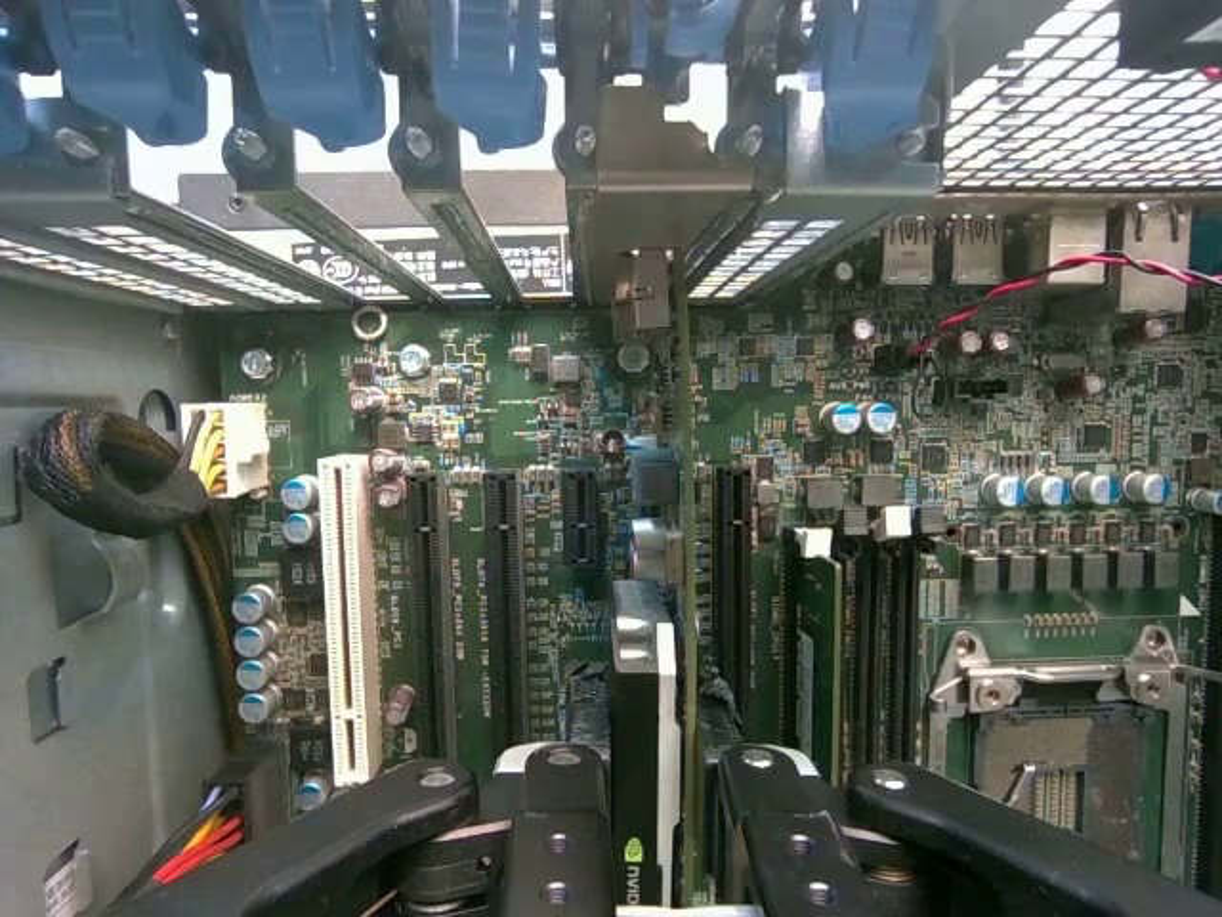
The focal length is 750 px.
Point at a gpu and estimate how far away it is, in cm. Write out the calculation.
Position in the image: (648, 696)
Edge pixels: (611, 741), (680, 741)
Size in pixels = 680 - 611 = 69 px
True size ~ 1.2 cm
Distance = focal length * true size / size in pixels = 750 * 1.2 / 69 = 13.0 cm
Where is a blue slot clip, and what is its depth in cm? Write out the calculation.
Position in the image: (306, 67)
Edge pixels: (256, 83), (377, 57)
Size in pixels = sqrt((377 - 256)**2 + (83 - 57)**2) = 124 px
True size ~ 1.3 cm
Distance = focal length * true size / size in pixels = 750 * 1.3 / 124 = 7.9 cm
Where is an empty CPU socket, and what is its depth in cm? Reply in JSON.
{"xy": [1070, 726], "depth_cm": 21.3}
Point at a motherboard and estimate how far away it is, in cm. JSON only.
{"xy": [480, 383], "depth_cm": 20.2}
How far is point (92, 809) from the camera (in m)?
0.16
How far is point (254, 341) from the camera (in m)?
0.20
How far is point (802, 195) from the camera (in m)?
0.10
